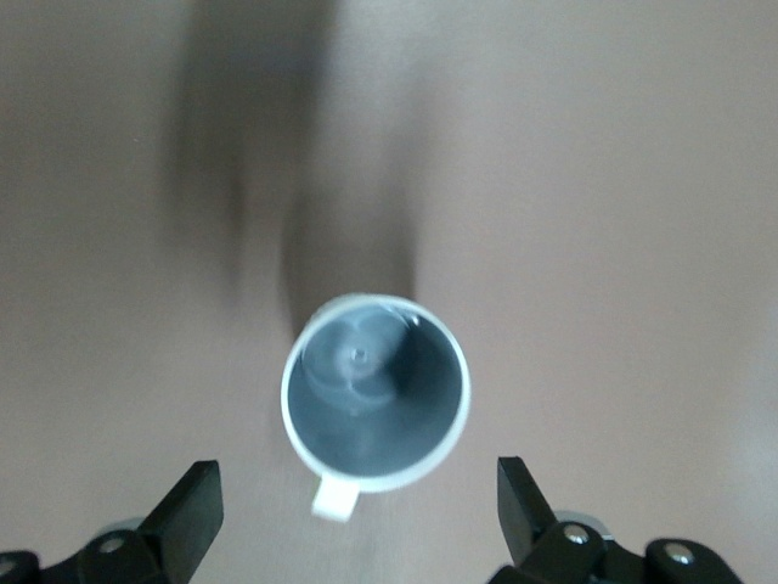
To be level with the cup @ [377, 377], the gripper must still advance 13.4 centimeters.
